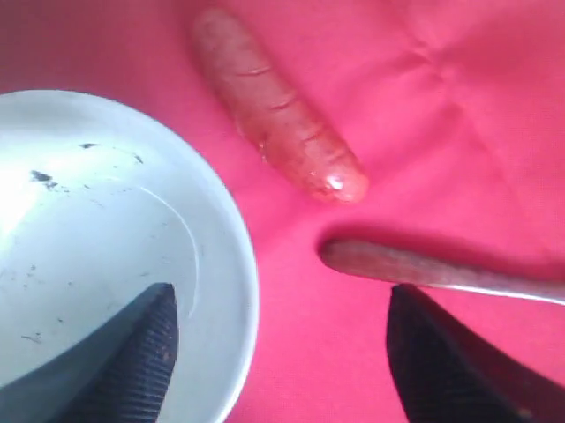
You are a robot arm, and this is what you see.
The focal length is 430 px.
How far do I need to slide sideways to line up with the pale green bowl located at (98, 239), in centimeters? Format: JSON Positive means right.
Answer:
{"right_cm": -7.9}
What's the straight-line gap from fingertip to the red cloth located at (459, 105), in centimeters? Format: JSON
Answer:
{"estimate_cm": 13.0}
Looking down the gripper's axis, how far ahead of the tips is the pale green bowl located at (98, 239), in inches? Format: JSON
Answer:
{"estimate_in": 2.8}
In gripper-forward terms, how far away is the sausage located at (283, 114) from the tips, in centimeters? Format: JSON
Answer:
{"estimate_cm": 7.1}
